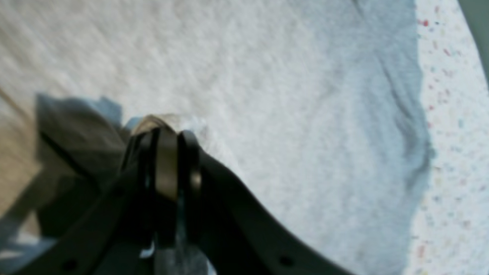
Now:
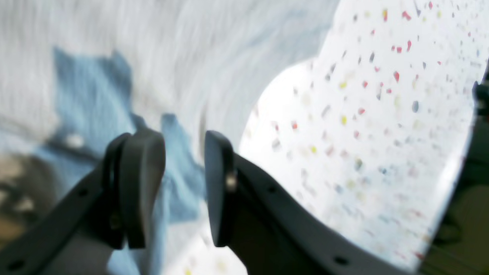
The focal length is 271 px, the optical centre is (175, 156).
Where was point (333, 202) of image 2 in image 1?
out of view
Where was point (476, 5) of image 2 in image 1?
[474, 261]
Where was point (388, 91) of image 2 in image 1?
out of view
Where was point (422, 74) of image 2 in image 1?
out of view
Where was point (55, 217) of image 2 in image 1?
on the gripper
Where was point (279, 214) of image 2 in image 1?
on the gripper
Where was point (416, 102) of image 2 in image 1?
out of view
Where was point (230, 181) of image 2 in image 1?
on the gripper
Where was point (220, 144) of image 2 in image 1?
on the gripper
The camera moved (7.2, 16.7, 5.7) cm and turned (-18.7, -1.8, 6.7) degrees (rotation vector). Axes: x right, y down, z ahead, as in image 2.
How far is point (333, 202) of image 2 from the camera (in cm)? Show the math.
Same point in image 1: out of view, so can't triangulate
Estimated depth ≈ 28.2 cm
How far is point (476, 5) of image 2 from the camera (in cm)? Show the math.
Same point in image 1: (474, 261)
Lens distortion: too large to triangulate
Estimated depth ≈ 34.0 cm
